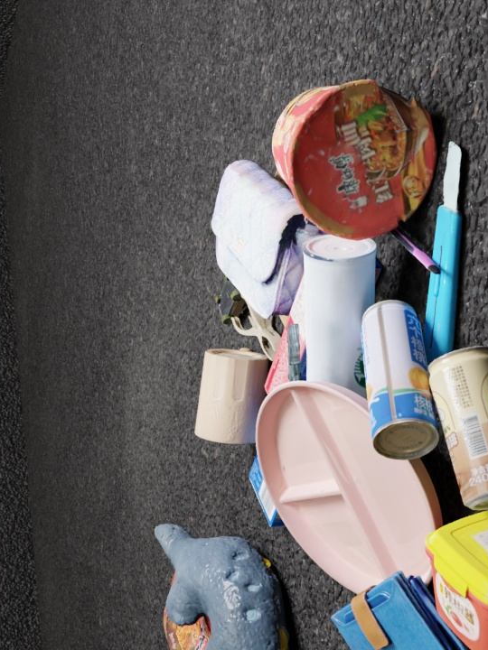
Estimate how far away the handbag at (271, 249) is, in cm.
94.2
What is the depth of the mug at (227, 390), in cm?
104.0
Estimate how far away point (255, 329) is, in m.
1.006
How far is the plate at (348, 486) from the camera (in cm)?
77.6
